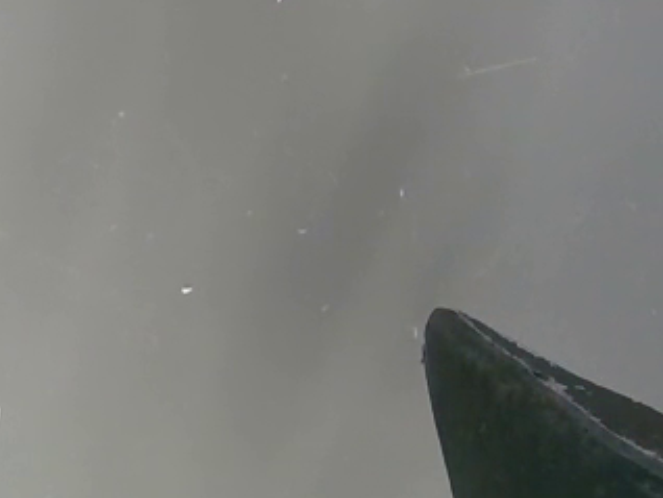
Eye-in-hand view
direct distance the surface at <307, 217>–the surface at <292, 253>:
0.5 inches
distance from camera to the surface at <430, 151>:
10.6 inches
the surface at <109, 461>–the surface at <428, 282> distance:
5.1 inches
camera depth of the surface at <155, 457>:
11.3 inches
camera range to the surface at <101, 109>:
11.1 inches
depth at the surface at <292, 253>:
10.9 inches
